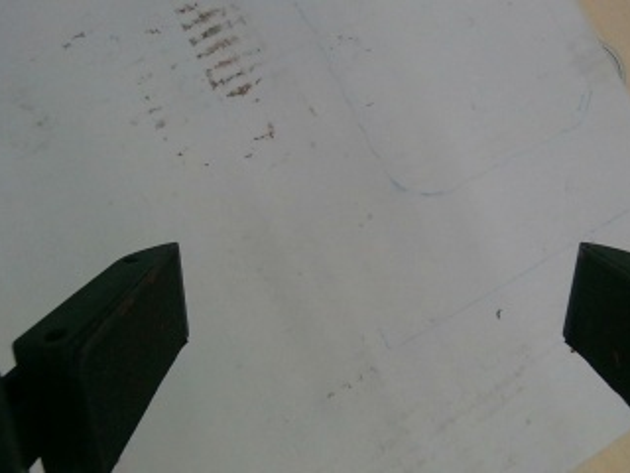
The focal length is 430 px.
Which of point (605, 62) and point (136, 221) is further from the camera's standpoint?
point (605, 62)

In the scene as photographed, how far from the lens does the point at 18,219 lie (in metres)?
0.255

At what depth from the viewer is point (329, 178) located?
27.9 cm

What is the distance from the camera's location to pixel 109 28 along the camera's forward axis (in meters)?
0.278

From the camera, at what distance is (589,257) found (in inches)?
3.42

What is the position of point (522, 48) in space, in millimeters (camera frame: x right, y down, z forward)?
(154, -140, 309)

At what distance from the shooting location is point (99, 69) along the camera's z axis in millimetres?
273

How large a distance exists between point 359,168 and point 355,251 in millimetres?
55

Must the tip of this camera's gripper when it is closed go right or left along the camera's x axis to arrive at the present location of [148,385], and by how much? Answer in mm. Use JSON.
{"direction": "left", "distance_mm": 44}

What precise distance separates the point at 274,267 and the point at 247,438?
101 mm

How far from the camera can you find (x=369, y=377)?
262mm

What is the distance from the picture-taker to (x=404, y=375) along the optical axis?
26.4 cm

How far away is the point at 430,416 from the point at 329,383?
6.7 cm

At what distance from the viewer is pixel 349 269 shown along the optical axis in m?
0.271

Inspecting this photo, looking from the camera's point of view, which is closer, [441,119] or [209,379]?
[209,379]

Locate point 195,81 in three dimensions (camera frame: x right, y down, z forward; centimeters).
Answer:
(-7.6, -10.0, 27.9)

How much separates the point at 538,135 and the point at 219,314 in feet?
0.826

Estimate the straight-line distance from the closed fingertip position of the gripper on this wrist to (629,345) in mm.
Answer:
59

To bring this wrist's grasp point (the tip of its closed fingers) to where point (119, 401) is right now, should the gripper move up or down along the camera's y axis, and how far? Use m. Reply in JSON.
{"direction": "down", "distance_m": 0.020}

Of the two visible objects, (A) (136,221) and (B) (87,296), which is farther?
(A) (136,221)

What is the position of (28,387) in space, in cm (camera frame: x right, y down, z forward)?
(-4.0, 2.1, 6.2)

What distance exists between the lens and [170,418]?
0.812 ft

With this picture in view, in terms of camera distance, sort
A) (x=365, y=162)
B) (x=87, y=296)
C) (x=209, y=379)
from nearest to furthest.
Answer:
(x=87, y=296) < (x=209, y=379) < (x=365, y=162)

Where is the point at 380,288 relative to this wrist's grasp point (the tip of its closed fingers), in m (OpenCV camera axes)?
(0.028, 0.027, 0.159)

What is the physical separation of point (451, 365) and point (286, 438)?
11.1 centimetres

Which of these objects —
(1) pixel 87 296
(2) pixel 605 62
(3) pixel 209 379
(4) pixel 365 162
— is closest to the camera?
(1) pixel 87 296

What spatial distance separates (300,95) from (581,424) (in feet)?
0.934
